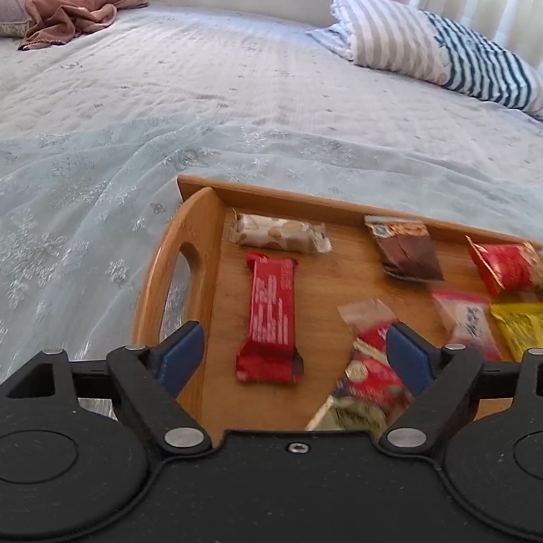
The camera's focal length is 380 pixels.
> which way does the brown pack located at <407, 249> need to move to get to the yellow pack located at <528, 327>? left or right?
right
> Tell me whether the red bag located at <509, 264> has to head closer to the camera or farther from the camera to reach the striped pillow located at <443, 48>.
farther
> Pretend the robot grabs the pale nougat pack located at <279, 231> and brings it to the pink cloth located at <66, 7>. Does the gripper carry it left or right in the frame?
left
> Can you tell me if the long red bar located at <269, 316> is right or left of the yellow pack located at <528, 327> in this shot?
left
